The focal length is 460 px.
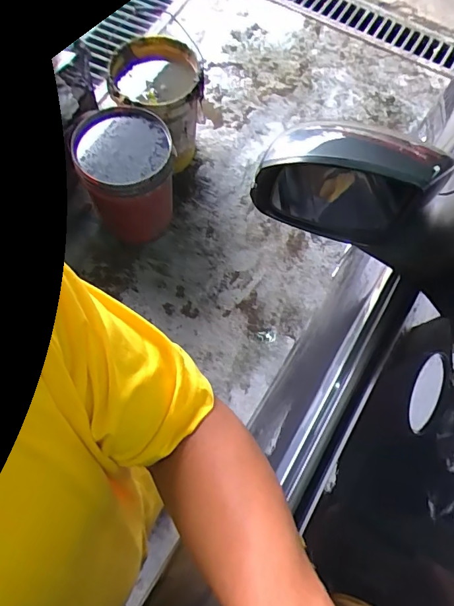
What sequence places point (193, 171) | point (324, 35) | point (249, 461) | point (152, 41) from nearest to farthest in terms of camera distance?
point (249, 461) < point (152, 41) < point (193, 171) < point (324, 35)

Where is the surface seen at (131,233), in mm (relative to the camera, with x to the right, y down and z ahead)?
(-348, -254, 1688)

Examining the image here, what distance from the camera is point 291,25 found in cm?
238.8

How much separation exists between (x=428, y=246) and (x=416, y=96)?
192.2cm

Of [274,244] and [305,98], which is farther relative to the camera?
[305,98]

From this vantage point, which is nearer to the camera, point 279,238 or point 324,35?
point 279,238

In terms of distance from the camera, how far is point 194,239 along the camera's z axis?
1.757m

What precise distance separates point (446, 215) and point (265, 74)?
73.47 inches

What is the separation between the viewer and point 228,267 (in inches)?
68.23

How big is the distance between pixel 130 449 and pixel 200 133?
187.7cm

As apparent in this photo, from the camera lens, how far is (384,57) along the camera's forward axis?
2335mm

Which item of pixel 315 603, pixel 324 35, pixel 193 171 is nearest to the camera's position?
pixel 315 603

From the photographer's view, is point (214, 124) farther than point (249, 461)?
Yes

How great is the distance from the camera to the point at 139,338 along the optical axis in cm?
35.5

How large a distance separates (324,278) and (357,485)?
74.2cm

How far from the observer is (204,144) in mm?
1995

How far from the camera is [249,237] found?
1.781m

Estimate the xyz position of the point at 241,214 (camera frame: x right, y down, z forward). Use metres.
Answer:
(0.056, -0.351, 1.829)

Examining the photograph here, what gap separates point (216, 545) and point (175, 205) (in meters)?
1.688

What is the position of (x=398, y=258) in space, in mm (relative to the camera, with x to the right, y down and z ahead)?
(242, -63, 653)

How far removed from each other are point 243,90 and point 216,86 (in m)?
0.131

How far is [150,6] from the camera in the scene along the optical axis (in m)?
2.260

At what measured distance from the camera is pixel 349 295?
1.666 m
